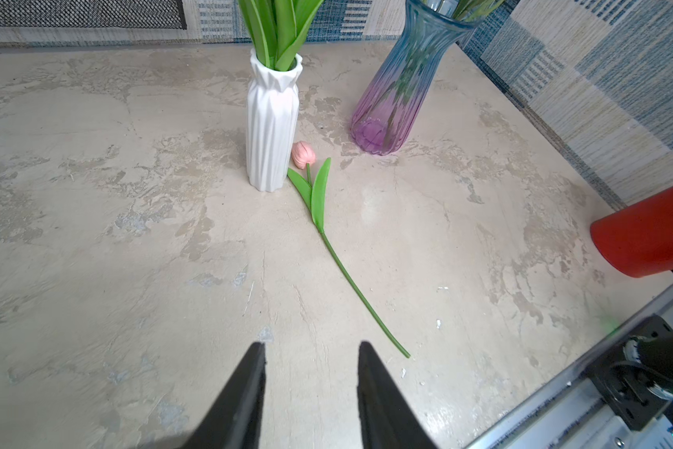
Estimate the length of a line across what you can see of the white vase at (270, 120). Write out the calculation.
Physical span ≈ 5.4 cm
Opposite edges: (247, 119), (295, 123)
Span in the image = √((295 - 247)² + (123 - 119)²) = 48 px
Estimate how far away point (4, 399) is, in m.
0.24
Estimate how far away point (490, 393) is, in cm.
32.1
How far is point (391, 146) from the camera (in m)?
0.47
